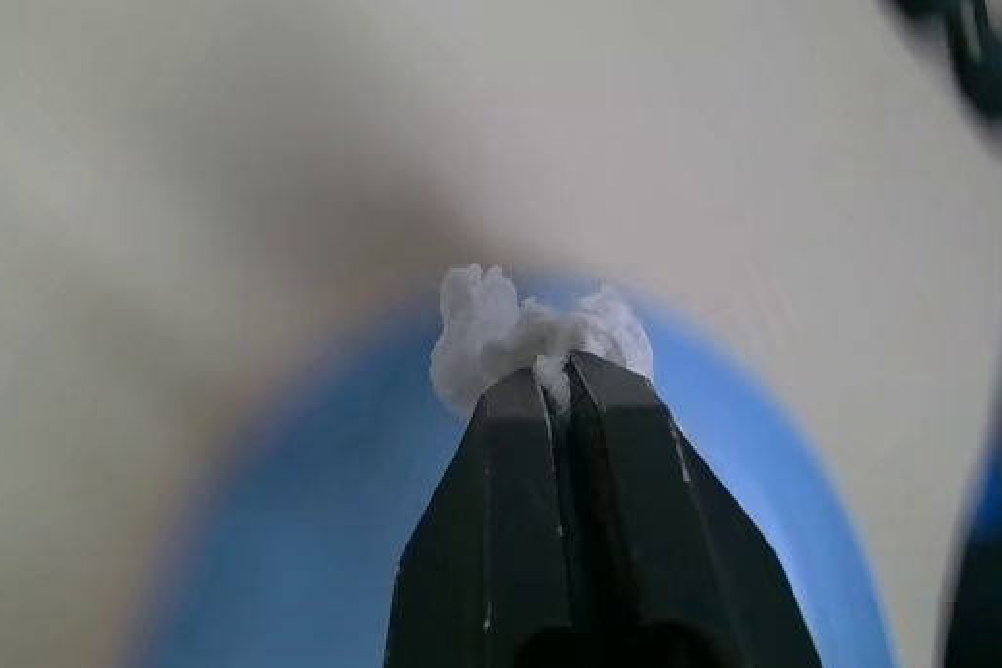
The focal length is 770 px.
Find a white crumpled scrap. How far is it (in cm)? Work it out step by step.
Location: (510, 331)
Opposite edges: (437, 341), (649, 341)
Apparent span = 649 - 437 = 212 px
Actual span: about 3.1 cm
Depth = focal length * actual span / apparent span = 770 * 3.1 / 212 = 11.3 cm
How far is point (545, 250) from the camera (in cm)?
22.2
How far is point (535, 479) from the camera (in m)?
0.07
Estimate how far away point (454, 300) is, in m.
0.12
